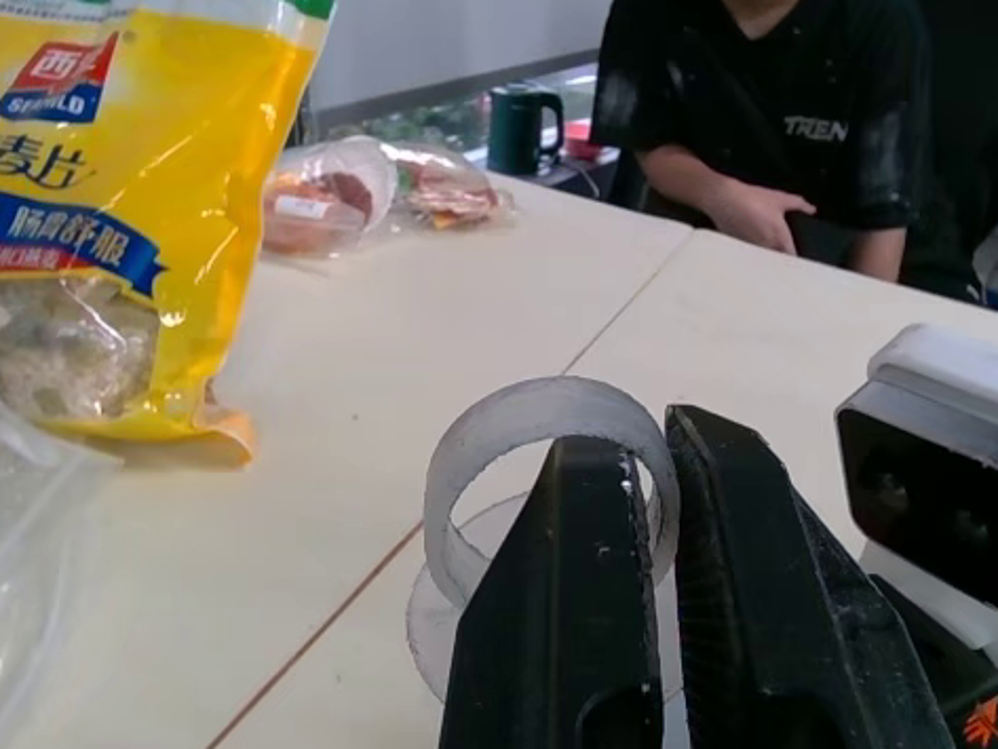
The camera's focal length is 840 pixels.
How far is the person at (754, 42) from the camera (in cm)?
106.5
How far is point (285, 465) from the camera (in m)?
0.428
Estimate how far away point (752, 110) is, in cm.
104.2
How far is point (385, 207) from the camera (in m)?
0.657
